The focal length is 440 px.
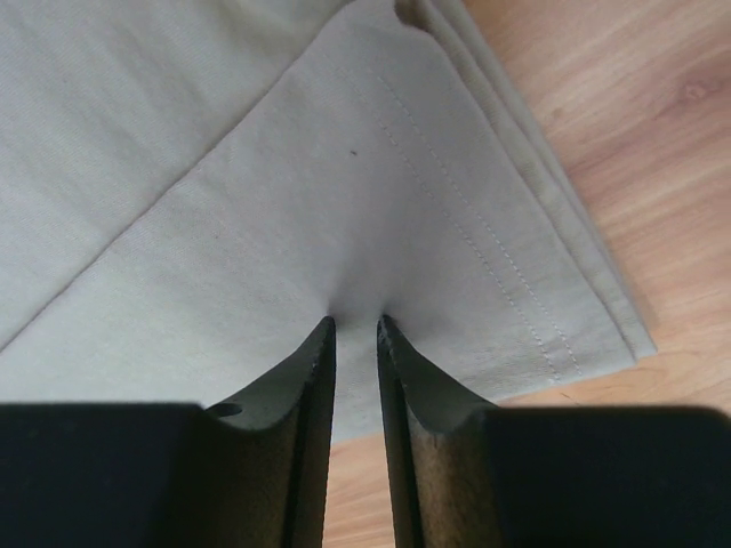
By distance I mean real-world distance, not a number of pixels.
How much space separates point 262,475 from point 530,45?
0.097 m

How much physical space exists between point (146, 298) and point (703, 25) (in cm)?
17.4

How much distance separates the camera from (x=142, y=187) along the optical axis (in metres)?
0.133

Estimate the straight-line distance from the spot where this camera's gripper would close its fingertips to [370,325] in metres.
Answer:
0.005

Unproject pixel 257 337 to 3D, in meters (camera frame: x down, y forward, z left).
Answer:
(0.024, 0.162, 0.038)

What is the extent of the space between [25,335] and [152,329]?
65 millimetres

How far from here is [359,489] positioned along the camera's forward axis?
21.3cm

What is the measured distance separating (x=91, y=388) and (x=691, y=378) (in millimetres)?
239

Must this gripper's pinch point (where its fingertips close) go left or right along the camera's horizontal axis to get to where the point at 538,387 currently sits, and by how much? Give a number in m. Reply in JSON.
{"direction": "right", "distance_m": 0.063}

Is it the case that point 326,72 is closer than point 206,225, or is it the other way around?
point 326,72

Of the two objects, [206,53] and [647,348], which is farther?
[647,348]

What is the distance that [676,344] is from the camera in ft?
0.435

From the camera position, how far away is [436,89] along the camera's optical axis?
10.3cm

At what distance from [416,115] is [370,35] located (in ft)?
0.068

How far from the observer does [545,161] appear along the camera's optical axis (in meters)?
0.108

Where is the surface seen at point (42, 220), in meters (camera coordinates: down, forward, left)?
(-0.017, 0.148, 0.107)

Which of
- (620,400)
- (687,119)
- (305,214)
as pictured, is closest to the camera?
(687,119)

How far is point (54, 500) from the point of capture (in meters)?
0.031

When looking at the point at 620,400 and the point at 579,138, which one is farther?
the point at 620,400

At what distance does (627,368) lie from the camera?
5.56 inches

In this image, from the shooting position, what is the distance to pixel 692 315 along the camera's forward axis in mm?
126

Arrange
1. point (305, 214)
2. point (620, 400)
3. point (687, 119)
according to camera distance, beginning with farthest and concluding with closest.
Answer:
point (620, 400) > point (305, 214) > point (687, 119)

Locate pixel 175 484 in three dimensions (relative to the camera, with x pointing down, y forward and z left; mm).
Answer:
(15, 32, 13)

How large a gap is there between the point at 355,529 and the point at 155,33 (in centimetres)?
24.3

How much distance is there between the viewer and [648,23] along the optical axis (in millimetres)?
89

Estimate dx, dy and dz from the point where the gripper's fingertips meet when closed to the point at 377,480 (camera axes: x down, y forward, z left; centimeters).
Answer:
(7.7, 5.7, -0.9)

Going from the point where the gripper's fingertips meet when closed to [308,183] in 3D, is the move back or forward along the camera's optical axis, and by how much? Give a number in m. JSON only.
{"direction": "back", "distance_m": 0.027}
